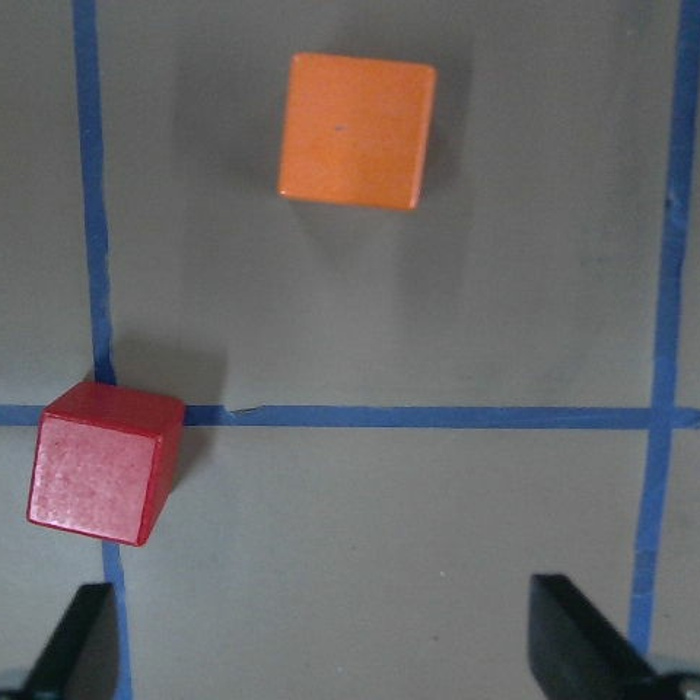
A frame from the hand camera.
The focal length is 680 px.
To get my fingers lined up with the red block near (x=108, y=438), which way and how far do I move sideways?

7.3 centimeters to the left

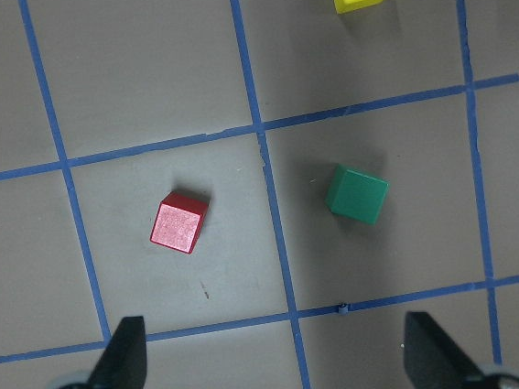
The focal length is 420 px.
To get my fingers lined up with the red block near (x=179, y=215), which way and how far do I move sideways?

7.9 centimeters to the left

